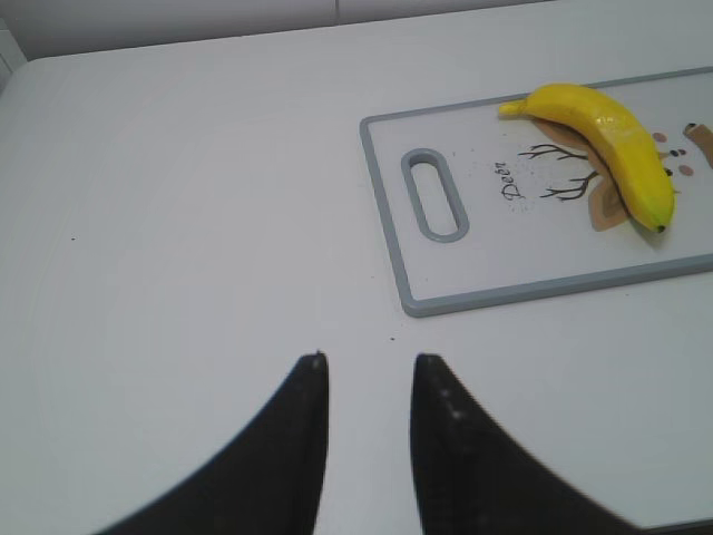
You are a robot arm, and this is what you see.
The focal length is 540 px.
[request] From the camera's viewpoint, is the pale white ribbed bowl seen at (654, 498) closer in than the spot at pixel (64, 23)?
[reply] not in view
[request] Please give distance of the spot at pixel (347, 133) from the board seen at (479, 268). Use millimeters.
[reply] around 202 mm
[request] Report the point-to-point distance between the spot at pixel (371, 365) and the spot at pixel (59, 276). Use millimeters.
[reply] around 264 mm
